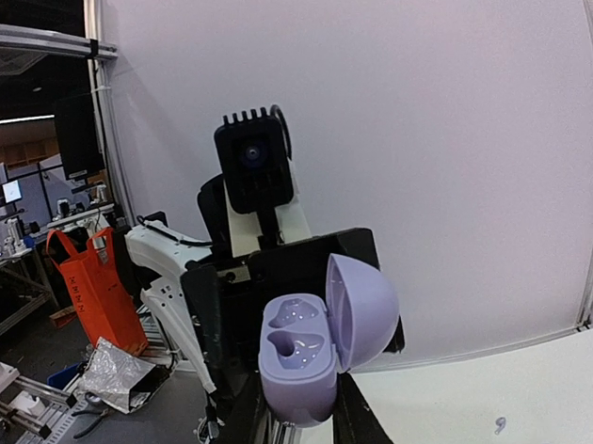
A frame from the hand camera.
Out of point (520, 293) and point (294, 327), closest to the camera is point (294, 327).
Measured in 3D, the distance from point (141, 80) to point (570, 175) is 879 mm.
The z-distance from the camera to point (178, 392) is 602 mm.
